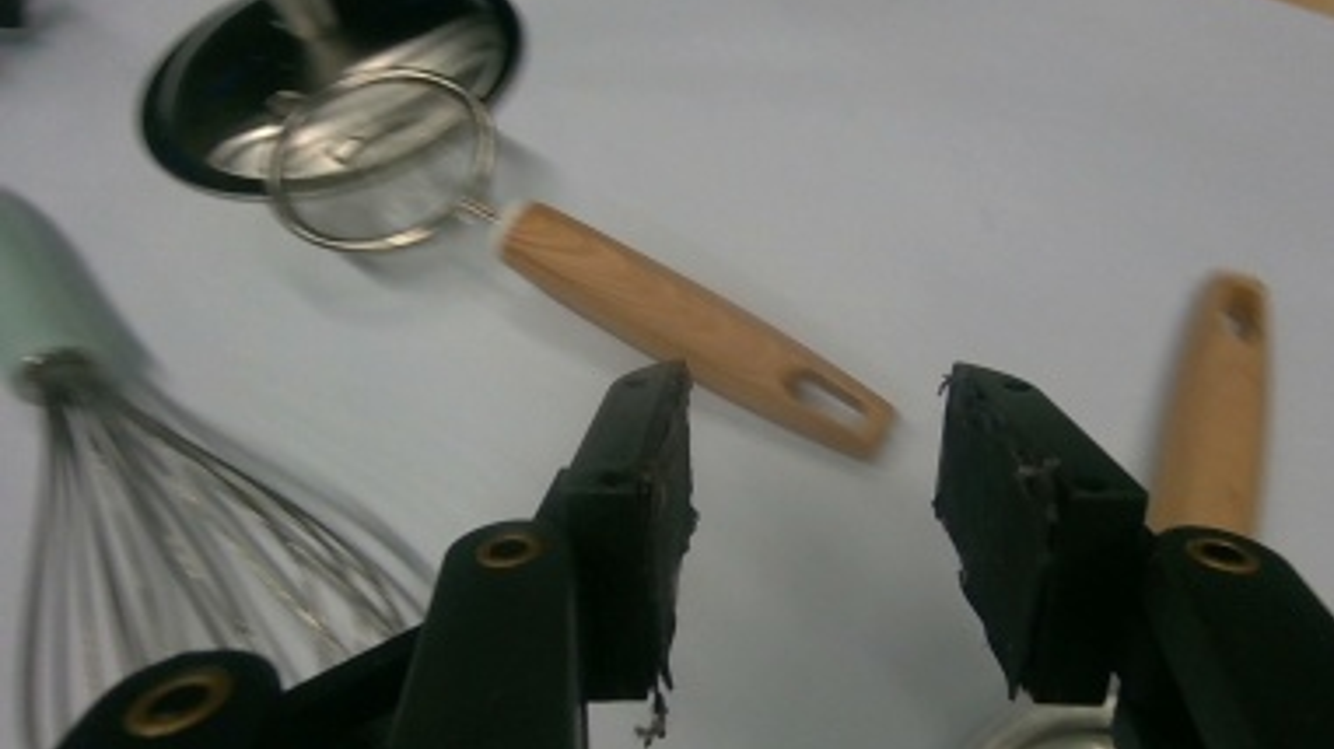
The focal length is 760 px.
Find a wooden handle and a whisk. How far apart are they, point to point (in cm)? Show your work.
Wooden handle: pixel (642, 299), depth ~ 20.6 cm
Whisk: pixel (187, 561), depth ~ 19.5 cm
Difference in the image plane ~ 13.5 cm
Depth difference = 20.6 - 19.5 = 1.1 cm
Total distance = sqrt(difference in the image plane**2 + depth difference**2) = sqrt(13.5**2 + 1.1**2) = 13.5 cm
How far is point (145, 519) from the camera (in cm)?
20.1
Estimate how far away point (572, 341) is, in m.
0.227
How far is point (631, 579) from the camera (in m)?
0.075
